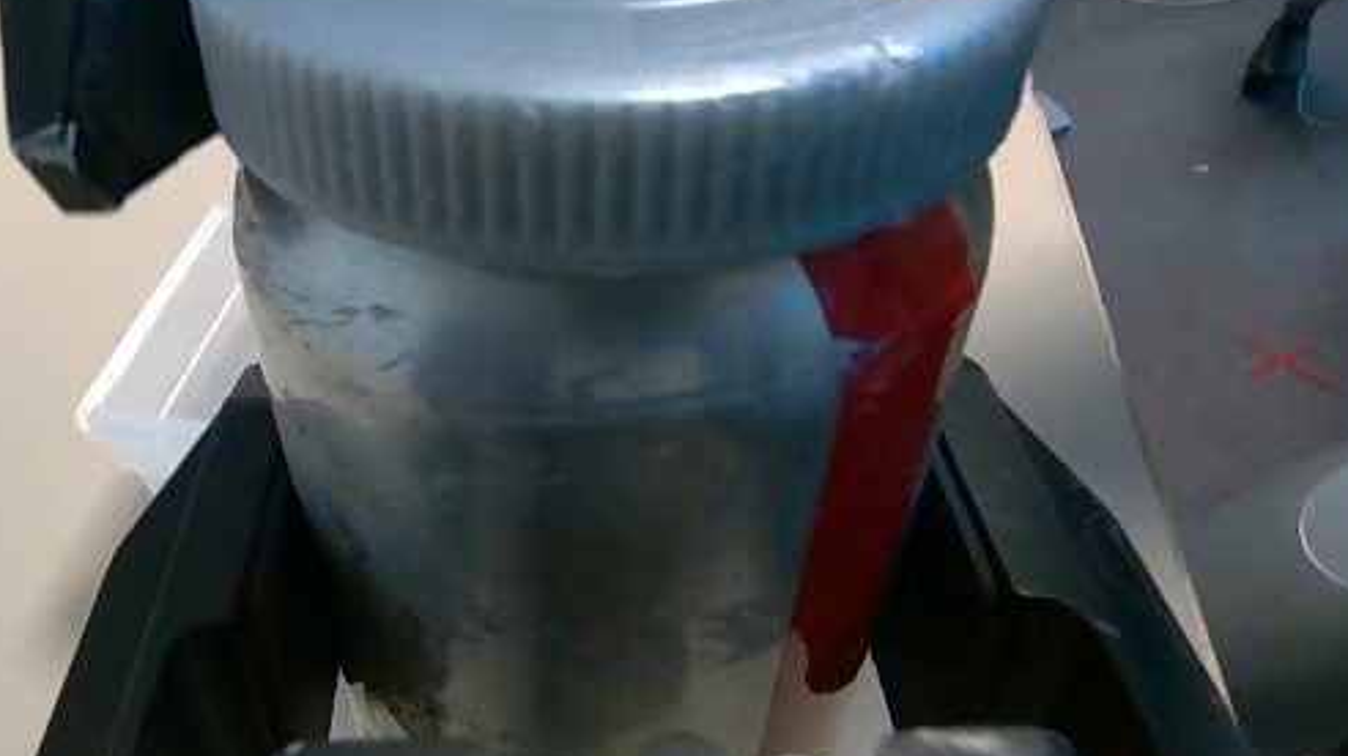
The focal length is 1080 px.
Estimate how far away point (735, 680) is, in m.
0.092
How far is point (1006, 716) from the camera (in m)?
0.087
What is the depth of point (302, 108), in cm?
6.5
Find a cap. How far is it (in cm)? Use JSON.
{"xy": [601, 34], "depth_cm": 6.3}
